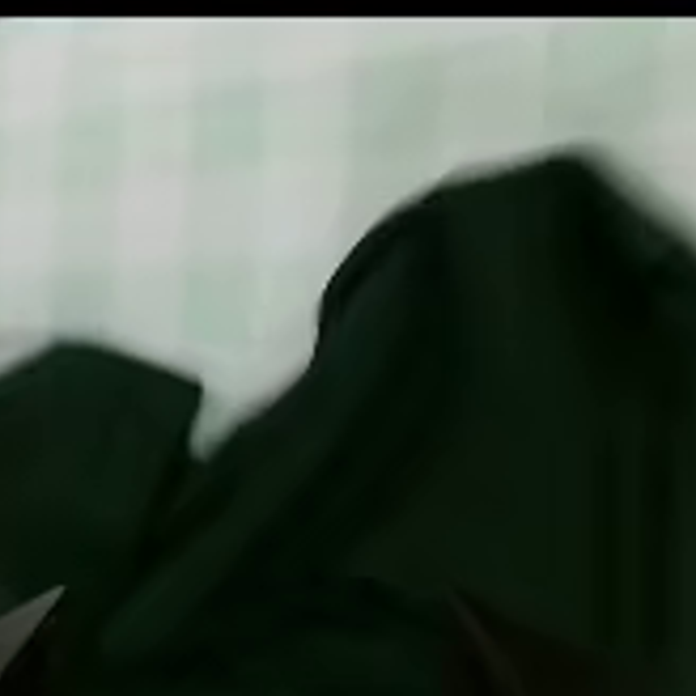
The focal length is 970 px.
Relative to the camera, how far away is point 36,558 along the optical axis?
14.91 inches

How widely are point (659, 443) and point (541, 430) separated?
3.7cm

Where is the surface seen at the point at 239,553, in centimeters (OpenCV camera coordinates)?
(-4.0, 7.7, 35.6)

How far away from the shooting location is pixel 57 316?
462 mm

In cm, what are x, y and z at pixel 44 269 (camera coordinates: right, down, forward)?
(-14.8, -3.9, 46.7)

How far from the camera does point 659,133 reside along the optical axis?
1.116 feet

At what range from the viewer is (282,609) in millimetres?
352

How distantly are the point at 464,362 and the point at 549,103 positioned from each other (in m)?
0.095

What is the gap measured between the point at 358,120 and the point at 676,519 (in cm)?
19.0

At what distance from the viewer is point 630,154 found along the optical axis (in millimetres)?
344

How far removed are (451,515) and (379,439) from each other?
3.7 centimetres

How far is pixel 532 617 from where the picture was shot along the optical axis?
324 mm

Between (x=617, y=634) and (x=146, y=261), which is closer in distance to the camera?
(x=617, y=634)

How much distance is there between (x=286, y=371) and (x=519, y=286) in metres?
0.105

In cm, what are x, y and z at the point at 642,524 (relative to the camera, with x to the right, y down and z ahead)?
(9.4, 5.7, 32.0)

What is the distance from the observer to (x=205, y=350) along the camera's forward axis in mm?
421

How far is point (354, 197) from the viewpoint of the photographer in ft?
1.284

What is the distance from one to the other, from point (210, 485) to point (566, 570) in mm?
137

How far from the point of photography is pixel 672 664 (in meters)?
0.309
